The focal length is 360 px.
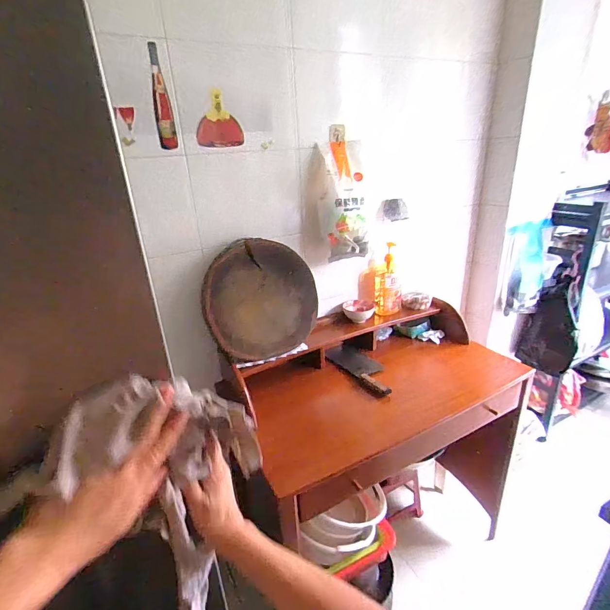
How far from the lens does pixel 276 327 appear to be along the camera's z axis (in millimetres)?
1090

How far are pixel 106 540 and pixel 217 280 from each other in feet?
2.45

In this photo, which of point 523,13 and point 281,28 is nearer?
point 281,28

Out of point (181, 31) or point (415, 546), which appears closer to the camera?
point (181, 31)

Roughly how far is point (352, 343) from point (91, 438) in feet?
3.39

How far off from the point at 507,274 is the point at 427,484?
996 mm

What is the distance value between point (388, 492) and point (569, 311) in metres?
1.10

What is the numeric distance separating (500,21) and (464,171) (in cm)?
53.0

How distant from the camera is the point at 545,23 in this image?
151.0cm

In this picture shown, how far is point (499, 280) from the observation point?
1508 millimetres

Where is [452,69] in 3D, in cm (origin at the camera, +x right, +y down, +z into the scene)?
(65.3, -104.0, 160.3)

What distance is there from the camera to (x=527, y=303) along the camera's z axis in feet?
5.03

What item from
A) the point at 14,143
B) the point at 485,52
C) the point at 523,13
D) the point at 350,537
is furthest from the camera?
the point at 485,52

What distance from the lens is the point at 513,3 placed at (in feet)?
4.21

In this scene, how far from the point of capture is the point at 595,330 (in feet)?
5.13

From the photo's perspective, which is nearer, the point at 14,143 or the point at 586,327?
the point at 14,143

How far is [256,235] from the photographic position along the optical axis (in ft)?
3.61

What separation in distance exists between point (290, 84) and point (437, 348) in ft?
3.21

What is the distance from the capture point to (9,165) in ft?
1.67

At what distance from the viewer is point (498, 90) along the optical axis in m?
1.30

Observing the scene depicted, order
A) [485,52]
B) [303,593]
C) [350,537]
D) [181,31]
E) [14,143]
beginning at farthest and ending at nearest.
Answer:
[485,52] > [350,537] > [181,31] > [14,143] > [303,593]

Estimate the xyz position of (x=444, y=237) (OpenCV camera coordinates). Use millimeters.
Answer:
(669, -325, 1738)

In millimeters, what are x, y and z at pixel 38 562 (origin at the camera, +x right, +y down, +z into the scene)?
(-199, 192, 271)
